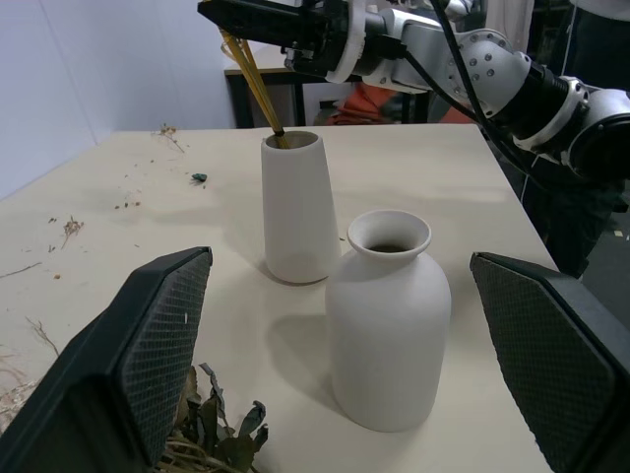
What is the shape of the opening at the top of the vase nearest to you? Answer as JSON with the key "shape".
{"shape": "round"}
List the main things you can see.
Two white vases, a robot arm, dried plant stems, a table, gripper fingers
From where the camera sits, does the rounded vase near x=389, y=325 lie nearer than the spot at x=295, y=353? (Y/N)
Y
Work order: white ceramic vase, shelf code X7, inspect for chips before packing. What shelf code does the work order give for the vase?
X7
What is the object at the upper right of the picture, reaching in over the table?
A robot arm
